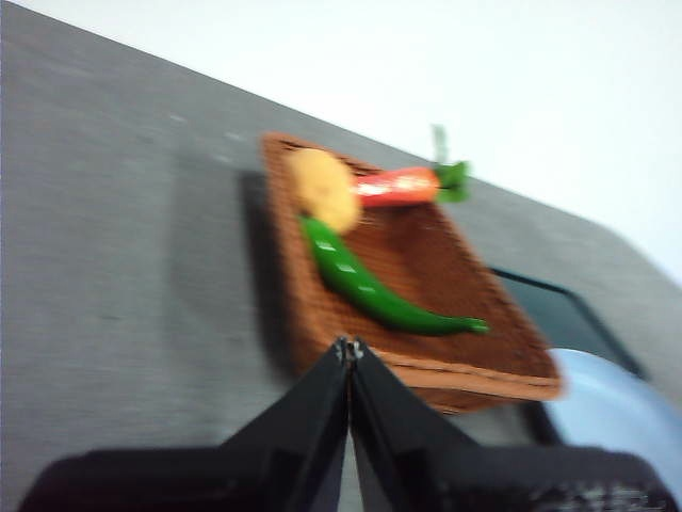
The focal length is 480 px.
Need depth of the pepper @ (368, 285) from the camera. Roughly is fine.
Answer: 0.35 m
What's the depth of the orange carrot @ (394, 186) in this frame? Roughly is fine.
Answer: 0.46 m
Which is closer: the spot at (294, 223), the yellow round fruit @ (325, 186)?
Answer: The spot at (294, 223)
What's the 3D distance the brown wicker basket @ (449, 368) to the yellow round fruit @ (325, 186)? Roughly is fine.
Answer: 0.19 m
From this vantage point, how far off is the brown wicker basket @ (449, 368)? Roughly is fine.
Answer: 0.25 m
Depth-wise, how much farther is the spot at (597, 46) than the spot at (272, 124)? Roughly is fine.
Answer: 0.16 m
